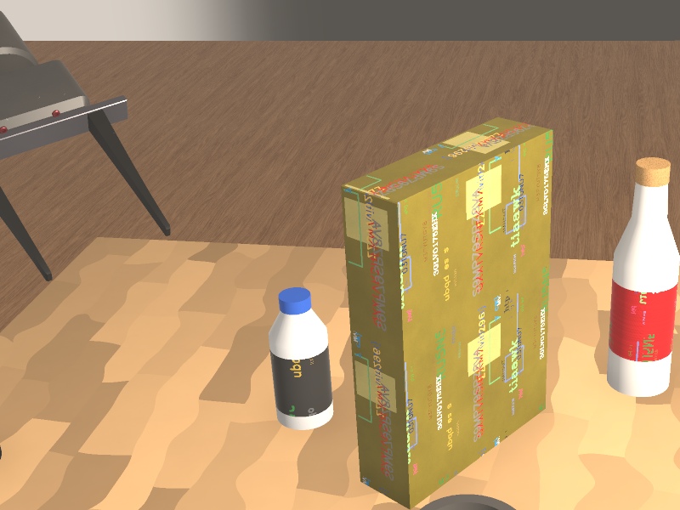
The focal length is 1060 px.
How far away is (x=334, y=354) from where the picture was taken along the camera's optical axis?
3.736ft

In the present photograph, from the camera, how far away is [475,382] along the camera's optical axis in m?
0.920

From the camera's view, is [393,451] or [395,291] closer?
[395,291]

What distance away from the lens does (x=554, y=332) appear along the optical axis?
1.150m

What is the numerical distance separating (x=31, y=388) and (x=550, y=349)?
1.796 feet

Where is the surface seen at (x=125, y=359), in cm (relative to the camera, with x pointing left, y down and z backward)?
(23.4, 11.3, -115.6)

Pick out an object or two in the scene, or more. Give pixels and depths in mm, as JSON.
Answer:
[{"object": "box", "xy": [448, 303], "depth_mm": 858}, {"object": "bottle", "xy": [300, 363], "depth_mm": 984}]

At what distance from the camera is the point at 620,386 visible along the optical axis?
1037 mm

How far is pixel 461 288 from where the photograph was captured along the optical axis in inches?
34.11

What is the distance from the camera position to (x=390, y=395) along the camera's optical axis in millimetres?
864

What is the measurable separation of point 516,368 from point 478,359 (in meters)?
0.065

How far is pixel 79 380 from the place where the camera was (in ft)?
3.683

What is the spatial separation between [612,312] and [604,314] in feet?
0.530

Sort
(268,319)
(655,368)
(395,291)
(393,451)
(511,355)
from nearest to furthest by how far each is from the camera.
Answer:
(395,291) → (393,451) → (511,355) → (655,368) → (268,319)

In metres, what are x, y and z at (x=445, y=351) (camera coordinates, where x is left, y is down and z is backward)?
(-0.087, 0.079, -0.874)

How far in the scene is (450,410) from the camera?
903mm

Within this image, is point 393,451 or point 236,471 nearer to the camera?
point 393,451

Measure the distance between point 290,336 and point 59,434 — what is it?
0.835 feet
